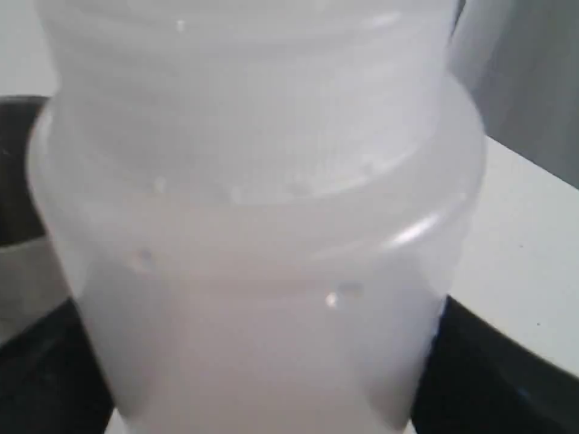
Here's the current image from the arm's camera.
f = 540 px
Quick sanity check: the point at (x=5, y=161) more than 20 cm out from the camera? Return a boolean.
Answer:
true
Compute the depth of the point at (x=473, y=355) in camera coordinates. Tell me briefly.
Answer:
Around 8.7 cm.
How far do you reckon the point at (x=473, y=355) is from the point at (x=5, y=161)? Tell me briefly.
Answer:
That's roughly 22.1 cm.
What depth does the camera see the point at (x=481, y=330) at? Tell me briefly.
Answer:
Its depth is about 9.6 cm.
Please tell me the depth of the point at (x=489, y=390) as seen from the camera. Tell me briefly.
Answer:
It's roughly 8.1 cm from the lens.
Which of these two is further from the camera: the point at (x=523, y=331), the point at (x=489, y=371)? Tell me briefly.
Answer:
My answer is the point at (x=523, y=331).
